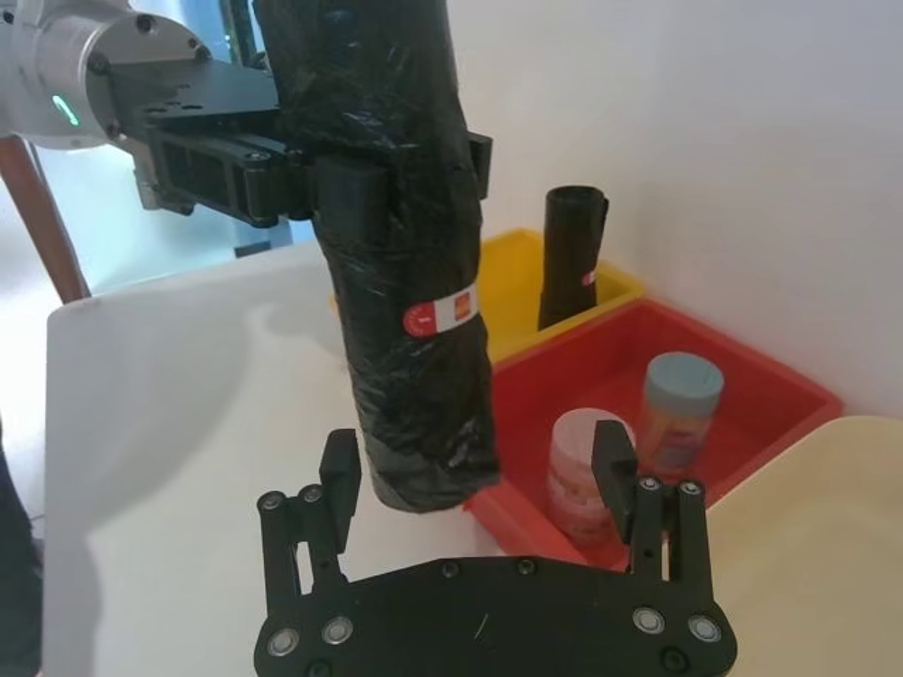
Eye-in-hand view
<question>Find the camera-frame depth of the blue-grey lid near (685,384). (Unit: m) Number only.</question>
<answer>0.369</answer>
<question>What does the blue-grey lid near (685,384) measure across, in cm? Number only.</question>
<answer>4.8</answer>
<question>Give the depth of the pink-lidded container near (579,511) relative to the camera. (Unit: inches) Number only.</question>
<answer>13.3</answer>
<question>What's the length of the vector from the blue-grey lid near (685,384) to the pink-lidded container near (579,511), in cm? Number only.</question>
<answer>11.2</answer>
